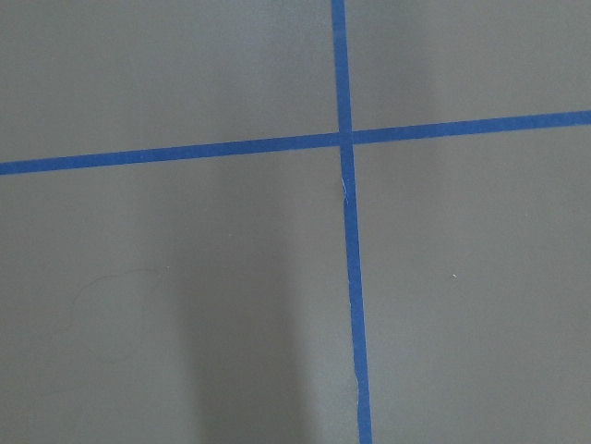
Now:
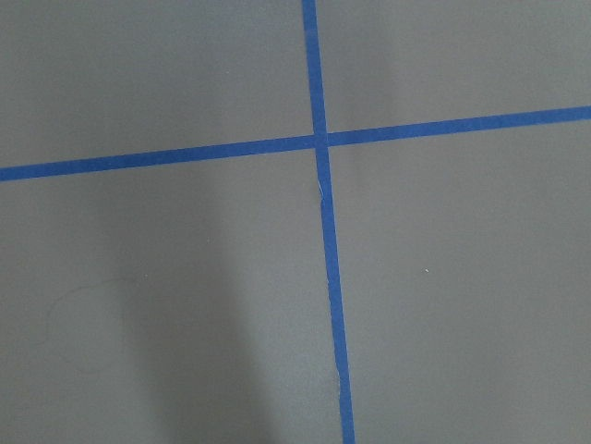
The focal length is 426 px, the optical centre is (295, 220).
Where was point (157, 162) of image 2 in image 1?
[185, 156]
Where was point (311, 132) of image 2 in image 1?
[336, 130]
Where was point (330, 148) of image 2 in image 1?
[354, 146]
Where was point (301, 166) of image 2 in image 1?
[325, 164]
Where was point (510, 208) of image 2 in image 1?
[546, 213]
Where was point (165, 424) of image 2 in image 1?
[178, 421]
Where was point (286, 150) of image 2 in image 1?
[311, 147]
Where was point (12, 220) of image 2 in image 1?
[49, 208]
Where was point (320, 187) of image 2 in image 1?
[344, 185]
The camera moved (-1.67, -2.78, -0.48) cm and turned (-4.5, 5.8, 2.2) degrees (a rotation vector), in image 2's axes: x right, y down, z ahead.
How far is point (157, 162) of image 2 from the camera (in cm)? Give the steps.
Same point in image 1: (185, 156)
Lens distortion: small
With the camera's turn undone = (185, 156) rotated by (4.5, -5.8, -2.2) degrees = (132, 124)
Disparity in y = 124 - 162 = -38 px
Pixels from centre = 124 - 220 = -96 px
Depth = (focal length * move down - pixels from centre * move ahead) / disparity = (426 * (-2.78) - (-96) * (-0.48)) / (-38) = (-1184.28 - 46.08) / (-38) = -1230.36 / (-38) = 32.4 cm
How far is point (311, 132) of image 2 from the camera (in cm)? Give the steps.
Same point in image 1: (336, 130)
Lens distortion: small
With the camera's turn undone = (336, 130) rotated by (4.5, -5.8, -2.2) degrees = (289, 94)
Disparity in y = 94 - 132 = -38 px
Pixels from centre = 94 - 220 = -126 px
Depth = (focal length * move down - pixels from centre * move ahead) / disparity = (426 * (-2.78) - (-126) * (-0.48)) / (-38) = (-1184.28 - 60.48) / (-38) = -1244.76 / (-38) = 32.8 cm
